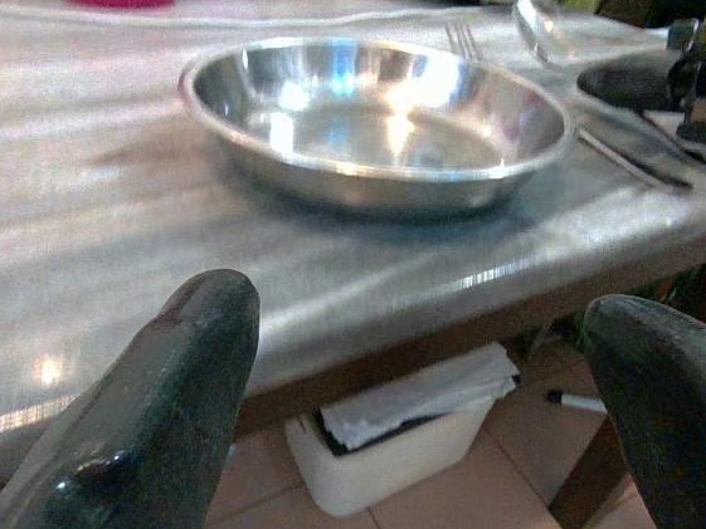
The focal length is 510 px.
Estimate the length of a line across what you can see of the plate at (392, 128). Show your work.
Physical size ≈ 13.3 cm
Opposite edges: (188, 108), (565, 146)
Size in the image = √((565 − 188)² + (146 − 108)²) = 379 px
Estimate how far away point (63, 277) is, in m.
0.140
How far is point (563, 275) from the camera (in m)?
0.190
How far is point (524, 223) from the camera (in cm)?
19.0
